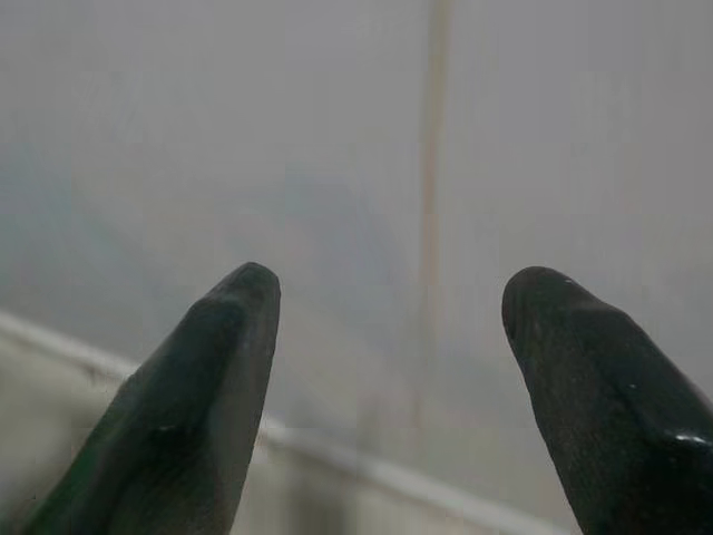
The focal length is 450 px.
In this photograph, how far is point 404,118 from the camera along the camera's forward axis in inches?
9.14

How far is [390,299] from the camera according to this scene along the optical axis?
34.9 centimetres

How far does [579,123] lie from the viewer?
201mm

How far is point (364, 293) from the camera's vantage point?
356 mm

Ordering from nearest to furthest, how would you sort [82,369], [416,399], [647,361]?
[647,361]
[416,399]
[82,369]

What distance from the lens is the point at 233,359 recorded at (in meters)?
0.066

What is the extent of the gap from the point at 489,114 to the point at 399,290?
0.156 meters

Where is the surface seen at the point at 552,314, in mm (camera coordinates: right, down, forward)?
(35, 9, 81)

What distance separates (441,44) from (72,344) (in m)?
0.846

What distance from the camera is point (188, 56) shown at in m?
0.250

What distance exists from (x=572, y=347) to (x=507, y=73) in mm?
162

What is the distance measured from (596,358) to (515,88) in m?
0.167

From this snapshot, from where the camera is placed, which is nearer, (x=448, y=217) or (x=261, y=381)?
(x=261, y=381)

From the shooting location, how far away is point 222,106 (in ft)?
0.879

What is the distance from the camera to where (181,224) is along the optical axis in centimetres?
37.8

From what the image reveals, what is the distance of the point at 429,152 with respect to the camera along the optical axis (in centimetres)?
24.1

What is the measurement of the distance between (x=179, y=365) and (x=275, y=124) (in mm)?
223

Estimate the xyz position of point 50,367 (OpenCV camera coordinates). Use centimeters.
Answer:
(-57.8, 19.7, 84.9)

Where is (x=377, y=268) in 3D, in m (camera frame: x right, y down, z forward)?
(0.015, 0.004, 0.328)

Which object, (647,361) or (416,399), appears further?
(416,399)

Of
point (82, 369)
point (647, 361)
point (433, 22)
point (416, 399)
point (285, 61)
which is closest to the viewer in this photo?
point (647, 361)

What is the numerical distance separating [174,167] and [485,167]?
22.0cm

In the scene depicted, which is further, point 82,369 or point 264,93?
point 82,369
